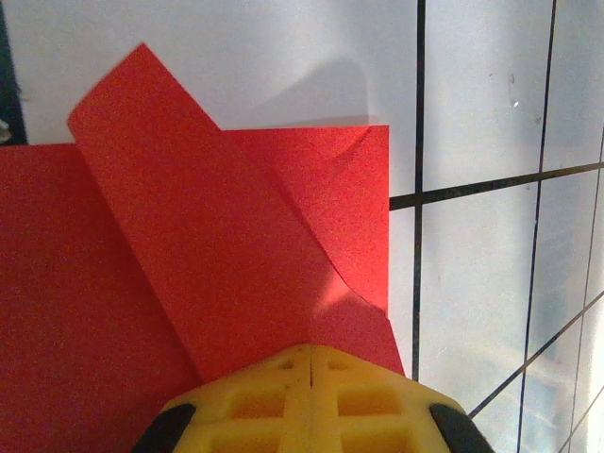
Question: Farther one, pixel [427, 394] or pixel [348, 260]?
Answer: Pixel [348, 260]

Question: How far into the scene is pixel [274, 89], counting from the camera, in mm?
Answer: Roughly 79 millimetres

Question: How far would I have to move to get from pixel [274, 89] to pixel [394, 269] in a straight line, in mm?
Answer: Roughly 64 millimetres

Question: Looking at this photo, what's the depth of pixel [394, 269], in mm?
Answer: Roughly 114 millimetres

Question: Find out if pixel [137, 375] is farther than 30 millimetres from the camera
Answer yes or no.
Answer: Yes

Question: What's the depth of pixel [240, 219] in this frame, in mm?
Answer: Roughly 74 millimetres

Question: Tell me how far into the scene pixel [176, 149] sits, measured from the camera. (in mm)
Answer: Roughly 65 millimetres

